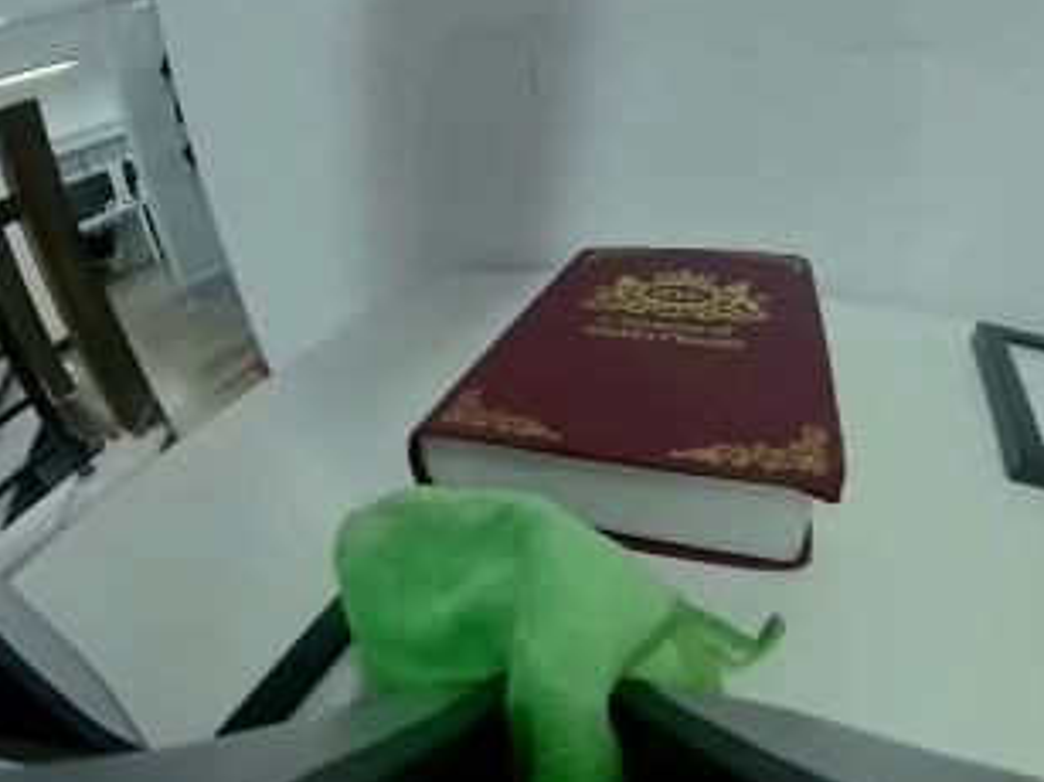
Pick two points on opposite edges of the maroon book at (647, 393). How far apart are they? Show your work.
Physical size: about 15.3 cm
Edges: (468, 367), (841, 423)
Apparent size = sqrt((841 - 468)^2 + (423 - 367)^2) = 377 px
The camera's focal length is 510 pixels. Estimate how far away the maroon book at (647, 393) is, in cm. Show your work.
Distance from the camera = focal length * physical size / apparent size = 510 * 15.3 / 377 = 20.7 cm
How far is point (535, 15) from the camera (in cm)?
32.6
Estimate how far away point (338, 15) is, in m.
0.38
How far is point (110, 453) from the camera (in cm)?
146.7
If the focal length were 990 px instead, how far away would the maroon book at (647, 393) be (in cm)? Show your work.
Distance from the camera = focal length * physical size / apparent size = 990 * 15.3 / 377 = 40.2 cm
